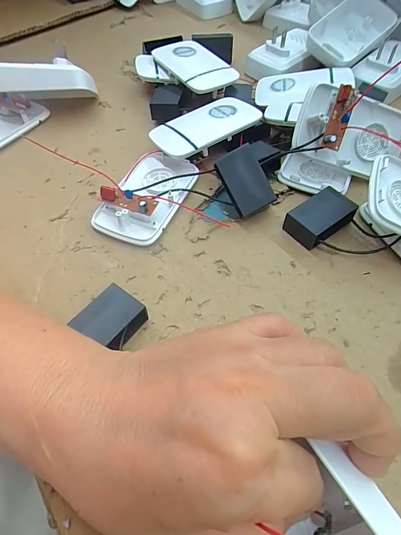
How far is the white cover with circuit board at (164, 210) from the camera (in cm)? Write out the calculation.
Endpoints: (171, 158), (117, 239)
Physical size ≈ 8.0 cm
Size in pixels = √((171 - 117)² + (239 - 158)²) = 97 px
Focal length ≈ 330 px
Depth = focal length × physical size / size in pixels = 330 × 8.0 / 97 = 27.2 cm
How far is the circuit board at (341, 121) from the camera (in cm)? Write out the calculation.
Endpoints: (350, 85), (328, 148)
Physical size ≈ 5.0 cm
Size in pixels = √((350 - 328)² + (148 - 85)²) = 67 px
Depth = focal length × physical size / size in pixels = 330 × 5.0 / 67 = 24.6 cm
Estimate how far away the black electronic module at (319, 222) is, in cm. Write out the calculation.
Endpoints: (291, 236), (346, 197)
Physical size ≈ 5.1 cm
Size in pixels = √((346 - 291)² + (236 - 197)²) = 67 px
Depth = focal length × physical size / size in pixels = 330 × 5.1 / 67 = 25.1 cm
